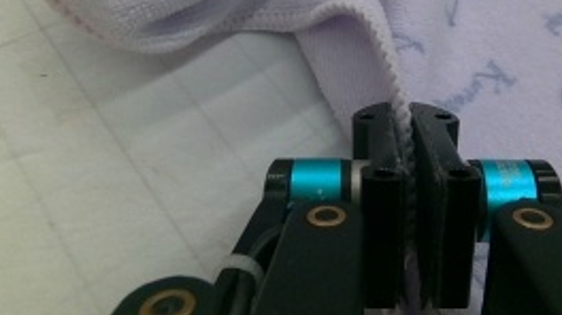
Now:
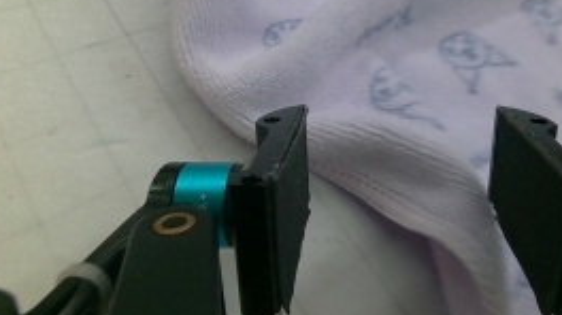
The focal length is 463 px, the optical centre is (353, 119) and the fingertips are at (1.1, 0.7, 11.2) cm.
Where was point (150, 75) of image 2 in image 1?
[68, 72]
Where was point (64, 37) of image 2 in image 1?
out of view
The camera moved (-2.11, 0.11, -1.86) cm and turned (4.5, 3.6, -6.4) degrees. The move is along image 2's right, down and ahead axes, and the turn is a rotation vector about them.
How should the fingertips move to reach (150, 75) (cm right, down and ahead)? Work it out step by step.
Same point in image 1: (68, 72)
Lens distortion: small
Corrected for the turn = (68, 72) rotated by (-4.5, -3.6, 6.4) degrees = (34, 73)
Shift in x = 34 - 150 = -116 px
Pixels from centre = 34 - 353 = -319 px
Depth = (focal length · move right - pixels from centre · move ahead) / shift = (463 · (-2.11) - (-319) · (-1.86)) / (-116) = (-976.93 - 593.34) / (-116) = -1570.27 / (-116) = 13.5 cm
Right of the camera = (x - centre x) · depth / focal length = (150 - 353) · 13.5 / 463 = -5.9 cm
Down from the camera = (y - centre y) · depth / focal length = (75 - 119) · 13.5 / 463 = -1.3 cm
Offset = (right, down, depth) - fingertips = (-5.9, -1.3, 13.5) - (1.1, 0.7, 11.2) = (-7.0, -2.0, 2.3) cm
Between the fingers? no
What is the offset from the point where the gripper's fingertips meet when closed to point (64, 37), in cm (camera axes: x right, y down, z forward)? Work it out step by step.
Same point in image 1: out of view, so can't triangulate
Depth by eye ≈ 13.5 cm
Right of the camera = (x - centre x) · depth / focal length = (64 - 353) · 13.5 / 463 = -8.4 cm
Down from the camera = (y - centre y) · depth / focal length = (37 - 119) · 13.5 / 463 = -2.4 cm
Offset = (right, down, depth) - fingertips = (-8.4, -2.4, 13.5) - (1.1, 0.7, 11.2) = (-9.5, -3.1, 2.3) cm
Between the fingers? no
